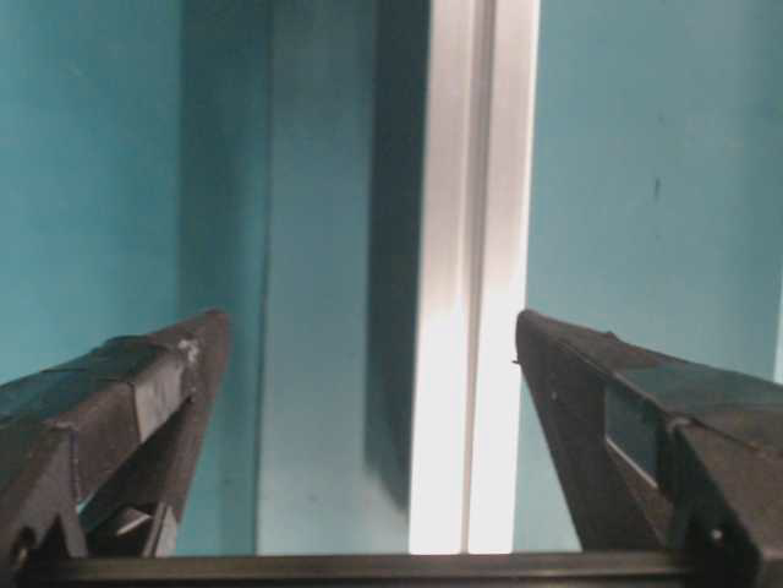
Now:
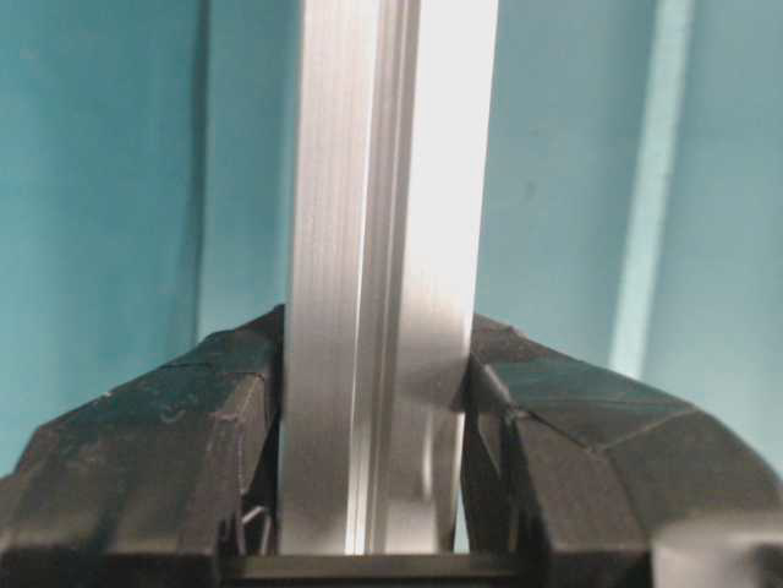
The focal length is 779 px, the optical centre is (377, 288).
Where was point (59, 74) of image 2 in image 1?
[63, 97]
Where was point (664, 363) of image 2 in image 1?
out of view
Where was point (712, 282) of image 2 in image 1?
out of view
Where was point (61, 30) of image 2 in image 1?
[64, 46]
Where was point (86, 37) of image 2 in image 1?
[92, 52]
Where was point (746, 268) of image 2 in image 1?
out of view
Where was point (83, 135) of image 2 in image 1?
[93, 167]
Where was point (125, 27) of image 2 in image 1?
[136, 38]
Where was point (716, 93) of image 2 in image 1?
out of view
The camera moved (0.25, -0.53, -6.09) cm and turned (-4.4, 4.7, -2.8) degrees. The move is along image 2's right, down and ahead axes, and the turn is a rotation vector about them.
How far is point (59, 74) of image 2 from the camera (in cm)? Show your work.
Same point in image 1: (63, 97)
Lens distortion: small
Corrected for the turn = (63, 97) rotated by (4.4, -4.7, 2.8) degrees = (-11, 6)
Disparity in x = -11 − 59 = -70 px
Pixels from centre = -11 − 377 = -388 px
Depth = (focal length × move right − pixels from centre × move ahead) ÷ disparity = (779 × 0.25 − (-388) × (-6.09)) ÷ (-70) = (194.75 − 2362.92) ÷ (-70) = -2168.17 ÷ (-70) = 31.0 cm
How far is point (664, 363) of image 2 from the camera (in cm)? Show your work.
Same point in image 1: out of view, so can't triangulate
Depth ≈ 32.6 cm
